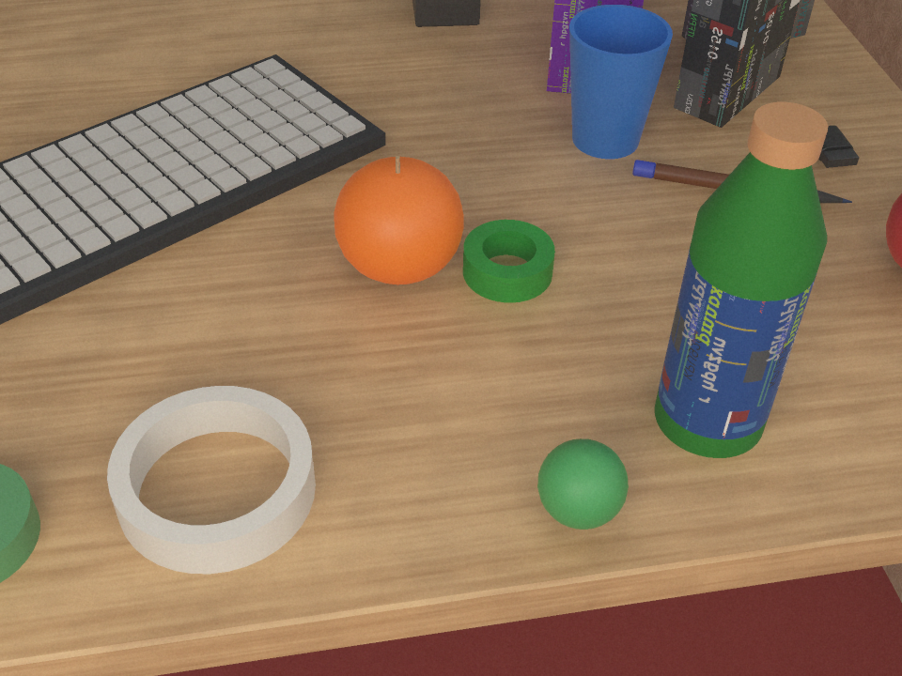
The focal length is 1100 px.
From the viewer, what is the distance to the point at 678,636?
1308 mm

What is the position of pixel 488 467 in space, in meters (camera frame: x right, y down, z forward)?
(0.019, 0.065, 0.555)

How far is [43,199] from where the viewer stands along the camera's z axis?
67.5cm

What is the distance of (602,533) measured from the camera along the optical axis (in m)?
0.527

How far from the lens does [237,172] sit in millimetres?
699

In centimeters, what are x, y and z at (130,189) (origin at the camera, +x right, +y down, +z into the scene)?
(-20.1, -9.3, 68.6)

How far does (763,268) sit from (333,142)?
0.347 meters

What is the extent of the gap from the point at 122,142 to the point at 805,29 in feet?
1.730

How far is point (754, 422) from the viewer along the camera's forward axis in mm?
547

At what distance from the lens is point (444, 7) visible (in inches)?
33.66

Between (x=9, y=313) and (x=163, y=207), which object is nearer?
(x=9, y=313)

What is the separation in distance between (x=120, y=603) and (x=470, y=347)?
0.230 meters

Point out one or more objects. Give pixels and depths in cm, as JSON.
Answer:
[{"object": "keyboard", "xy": [164, 176], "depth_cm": 70.0}, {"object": "ball", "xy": [583, 483], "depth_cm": 50.0}]

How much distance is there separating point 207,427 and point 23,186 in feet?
0.765

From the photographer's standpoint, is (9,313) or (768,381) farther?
(9,313)

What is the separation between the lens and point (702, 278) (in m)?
0.494

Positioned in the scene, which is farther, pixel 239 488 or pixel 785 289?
pixel 239 488

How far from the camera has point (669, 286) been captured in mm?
654
